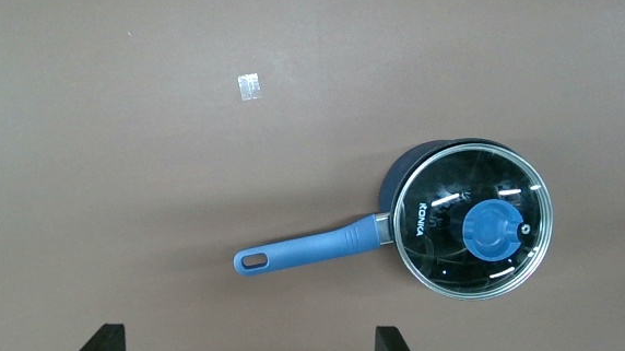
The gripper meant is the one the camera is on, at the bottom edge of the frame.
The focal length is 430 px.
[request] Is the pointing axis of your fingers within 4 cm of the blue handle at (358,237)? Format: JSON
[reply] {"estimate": false}
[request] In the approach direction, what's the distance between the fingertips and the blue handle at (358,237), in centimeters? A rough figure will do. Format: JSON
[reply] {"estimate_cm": 29}
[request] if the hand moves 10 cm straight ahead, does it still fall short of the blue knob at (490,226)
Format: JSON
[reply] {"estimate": true}
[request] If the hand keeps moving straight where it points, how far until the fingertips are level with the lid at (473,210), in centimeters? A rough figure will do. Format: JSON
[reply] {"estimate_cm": 25}
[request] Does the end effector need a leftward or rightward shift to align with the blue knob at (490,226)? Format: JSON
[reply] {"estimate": "right"}
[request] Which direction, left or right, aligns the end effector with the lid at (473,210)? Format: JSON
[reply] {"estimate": "right"}
